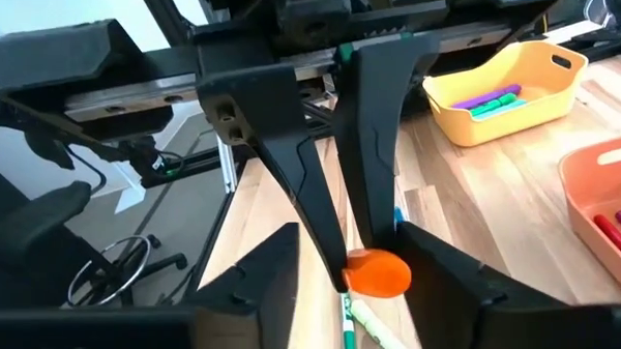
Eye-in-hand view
1. Depth reading at the spot at pixel [321, 23]? No need to be exact. Answer in a sentence.
The camera is 4 inches from the spot at pixel [321, 23].
2. Depth reading at the spot at pixel [124, 263]? No need to be exact. Answer in a sentence.
The camera is 79 inches from the spot at pixel [124, 263].
3. Depth reading at the spot at pixel [299, 294]? No need to be exact. Answer in a sentence.
The camera is 16 inches from the spot at pixel [299, 294].
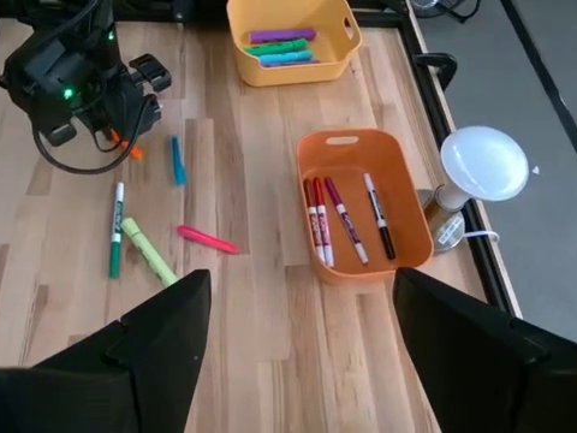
4. Depth reading at the spot at pixel [31, 227]? No need to be exact. Answer in a sentence.
The camera is 20 inches from the spot at pixel [31, 227].
5. Depth reading at the spot at pixel [378, 289]? No need to be exact. Answer in a sentence.
The camera is 21 inches from the spot at pixel [378, 289].
6. Depth reading at the spot at pixel [343, 117]? No need to be exact. Answer in a sentence.
The camera is 26 inches from the spot at pixel [343, 117].
